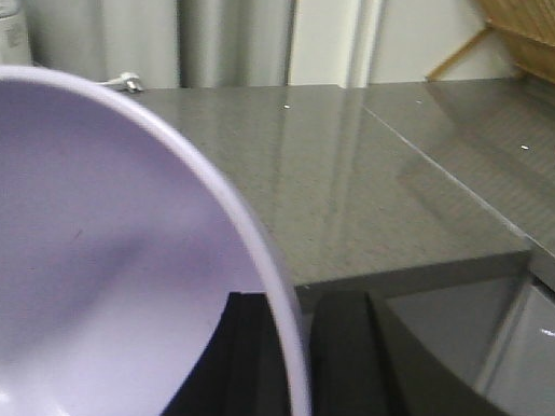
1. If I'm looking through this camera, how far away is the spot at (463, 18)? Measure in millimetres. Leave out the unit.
1168
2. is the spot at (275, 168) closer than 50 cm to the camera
No
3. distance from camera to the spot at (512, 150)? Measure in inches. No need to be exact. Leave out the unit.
35
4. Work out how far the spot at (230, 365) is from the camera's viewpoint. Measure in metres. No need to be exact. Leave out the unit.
0.09
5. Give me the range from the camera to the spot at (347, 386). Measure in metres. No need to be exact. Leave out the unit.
0.08
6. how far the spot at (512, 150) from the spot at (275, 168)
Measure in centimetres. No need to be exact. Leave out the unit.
41
